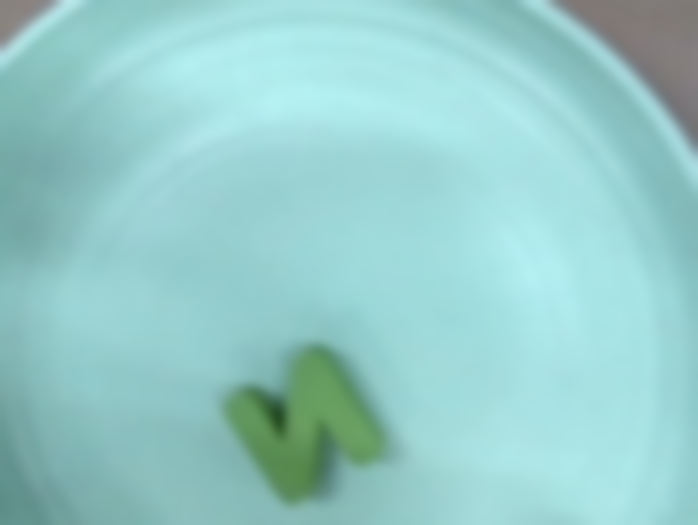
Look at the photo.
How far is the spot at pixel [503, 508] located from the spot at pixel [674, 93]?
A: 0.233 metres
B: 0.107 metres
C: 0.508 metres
B: 0.107 metres
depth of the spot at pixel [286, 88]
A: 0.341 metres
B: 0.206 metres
B: 0.206 metres
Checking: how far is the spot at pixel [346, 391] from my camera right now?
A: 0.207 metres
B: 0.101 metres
A: 0.207 metres
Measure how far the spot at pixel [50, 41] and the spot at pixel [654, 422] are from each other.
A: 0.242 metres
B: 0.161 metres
B: 0.161 metres
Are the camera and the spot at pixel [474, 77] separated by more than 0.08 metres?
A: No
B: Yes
B: Yes
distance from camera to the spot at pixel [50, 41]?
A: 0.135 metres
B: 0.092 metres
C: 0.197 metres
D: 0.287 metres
C: 0.197 metres
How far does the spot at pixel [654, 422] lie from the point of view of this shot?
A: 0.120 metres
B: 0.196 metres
B: 0.196 metres
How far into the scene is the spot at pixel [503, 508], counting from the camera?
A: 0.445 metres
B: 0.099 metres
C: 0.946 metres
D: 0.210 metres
D: 0.210 metres
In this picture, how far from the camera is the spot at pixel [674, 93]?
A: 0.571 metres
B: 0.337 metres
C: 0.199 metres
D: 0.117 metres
C: 0.199 metres
